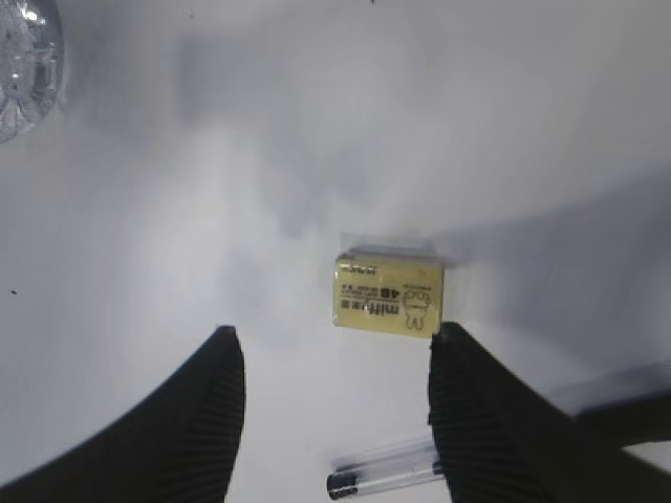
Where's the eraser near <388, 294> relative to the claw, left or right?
right
